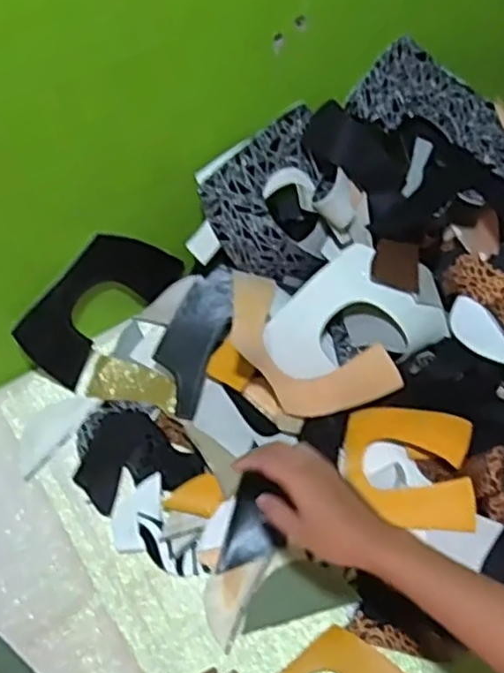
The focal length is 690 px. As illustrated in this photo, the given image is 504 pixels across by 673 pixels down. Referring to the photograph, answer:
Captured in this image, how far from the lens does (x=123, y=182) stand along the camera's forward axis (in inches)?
28.36

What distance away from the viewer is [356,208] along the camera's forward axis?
71.5 cm

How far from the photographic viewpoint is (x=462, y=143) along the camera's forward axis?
762mm

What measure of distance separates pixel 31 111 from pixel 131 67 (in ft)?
0.331

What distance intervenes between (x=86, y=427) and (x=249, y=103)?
38.0cm

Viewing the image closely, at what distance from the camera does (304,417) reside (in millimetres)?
705

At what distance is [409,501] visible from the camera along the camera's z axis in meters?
0.669

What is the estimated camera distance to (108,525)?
689mm

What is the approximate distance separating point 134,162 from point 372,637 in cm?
51.8

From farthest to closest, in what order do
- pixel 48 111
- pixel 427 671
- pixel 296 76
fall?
pixel 296 76, pixel 48 111, pixel 427 671

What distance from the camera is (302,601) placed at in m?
0.637

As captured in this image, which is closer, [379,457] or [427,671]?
[427,671]

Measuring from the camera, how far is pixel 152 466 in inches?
28.35

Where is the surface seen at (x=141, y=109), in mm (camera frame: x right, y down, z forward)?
(-106, -217, 695)

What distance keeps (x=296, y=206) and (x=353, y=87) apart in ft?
0.433

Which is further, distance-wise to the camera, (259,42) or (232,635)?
(259,42)

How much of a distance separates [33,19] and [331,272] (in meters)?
0.339

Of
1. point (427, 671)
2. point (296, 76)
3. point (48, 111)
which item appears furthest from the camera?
point (296, 76)

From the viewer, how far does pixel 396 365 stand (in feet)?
2.197

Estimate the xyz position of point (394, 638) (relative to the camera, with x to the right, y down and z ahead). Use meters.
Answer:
(0.132, 0.282, 0.616)

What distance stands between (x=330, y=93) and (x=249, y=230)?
177mm

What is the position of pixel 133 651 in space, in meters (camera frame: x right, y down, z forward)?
(-0.111, 0.296, 0.628)

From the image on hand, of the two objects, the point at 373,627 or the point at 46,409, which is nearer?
the point at 373,627
